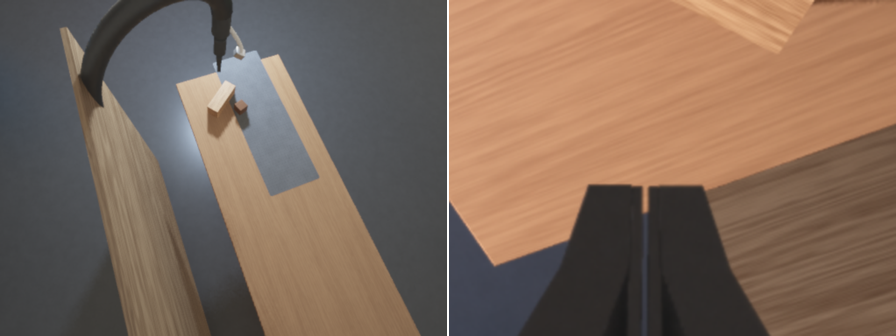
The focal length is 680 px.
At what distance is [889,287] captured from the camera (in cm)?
63.4

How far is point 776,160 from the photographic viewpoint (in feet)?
1.183

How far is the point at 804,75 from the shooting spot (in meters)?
0.334

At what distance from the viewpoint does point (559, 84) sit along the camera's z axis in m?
0.329

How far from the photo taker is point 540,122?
34.0cm

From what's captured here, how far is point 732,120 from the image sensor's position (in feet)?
1.134
